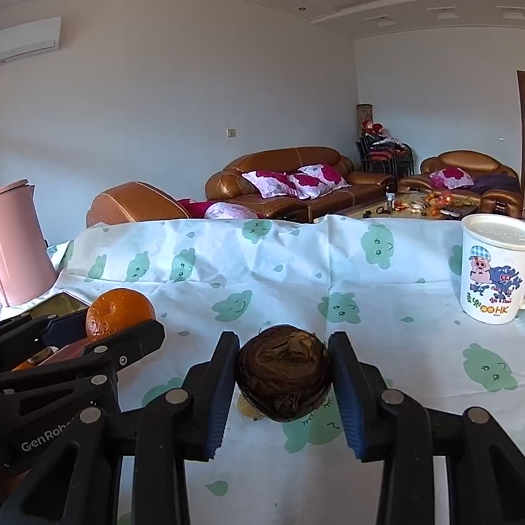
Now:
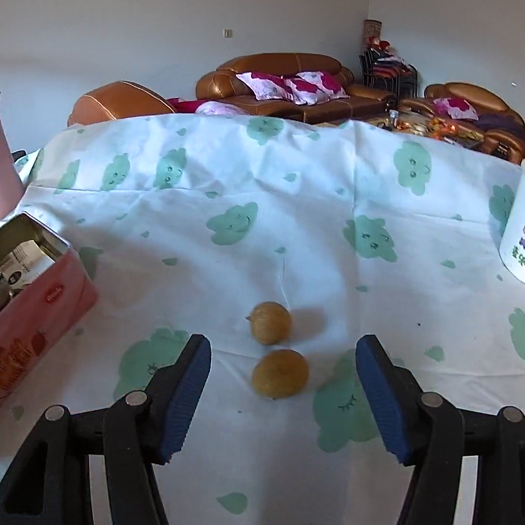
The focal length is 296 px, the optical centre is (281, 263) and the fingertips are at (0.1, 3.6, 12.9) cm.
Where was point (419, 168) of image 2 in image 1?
[384, 246]
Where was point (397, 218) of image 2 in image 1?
[365, 290]
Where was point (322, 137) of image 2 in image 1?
[301, 232]
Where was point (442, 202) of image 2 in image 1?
[407, 270]
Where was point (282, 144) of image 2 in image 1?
[270, 242]
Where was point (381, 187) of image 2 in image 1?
[352, 268]
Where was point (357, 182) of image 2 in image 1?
[332, 266]
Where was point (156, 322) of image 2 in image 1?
[170, 373]
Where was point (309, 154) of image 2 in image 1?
[292, 248]
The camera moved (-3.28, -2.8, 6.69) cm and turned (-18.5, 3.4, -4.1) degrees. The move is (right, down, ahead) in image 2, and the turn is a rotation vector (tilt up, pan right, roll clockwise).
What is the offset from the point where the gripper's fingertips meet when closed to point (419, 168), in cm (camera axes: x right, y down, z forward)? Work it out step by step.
Match in image 1: (384, 246)
Lens distortion: too large to triangulate
Depth by eye ≈ 28.5 cm
Right of the camera ≈ 15.1 cm
Down from the camera ≈ -10.3 cm
Offset = (right, down, depth) - fingertips = (15.1, -10.3, 28.5) - (0.1, 3.6, 12.9) = (15.0, -13.9, 15.6) cm
Between the fingers? no
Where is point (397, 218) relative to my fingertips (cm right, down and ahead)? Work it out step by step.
Match in image 1: (365, 290)
Lens distortion: too large to triangulate
Depth by eye ≈ 27.3 cm
Right of the camera ≈ 11.4 cm
Down from the camera ≈ -4.5 cm
Offset = (right, down, depth) - fingertips = (11.4, -4.5, 27.3) - (0.1, 3.6, 12.9) = (11.3, -8.1, 14.4) cm
Between the fingers? no
